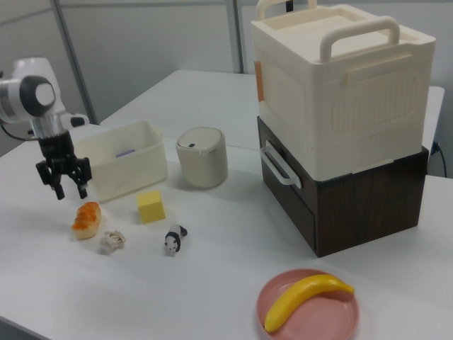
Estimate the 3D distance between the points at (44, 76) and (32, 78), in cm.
5.6
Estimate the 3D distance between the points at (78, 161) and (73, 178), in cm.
5.0
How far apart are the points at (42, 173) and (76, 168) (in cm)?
8.9
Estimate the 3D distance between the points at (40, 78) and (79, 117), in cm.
13.3
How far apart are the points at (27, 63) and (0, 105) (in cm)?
12.4
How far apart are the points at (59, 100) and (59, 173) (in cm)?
18.7
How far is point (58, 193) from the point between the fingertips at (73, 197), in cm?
3.9
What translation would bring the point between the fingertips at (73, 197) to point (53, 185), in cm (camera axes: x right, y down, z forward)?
-4.6, -3.2, -1.3
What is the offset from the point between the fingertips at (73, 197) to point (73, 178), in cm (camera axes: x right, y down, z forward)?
1.4, -5.0, -3.9
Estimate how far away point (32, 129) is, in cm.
102.4
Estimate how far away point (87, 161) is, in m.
1.073
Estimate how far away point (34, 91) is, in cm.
91.0
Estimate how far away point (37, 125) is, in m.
1.009
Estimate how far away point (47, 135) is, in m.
1.030
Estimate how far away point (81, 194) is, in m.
1.093
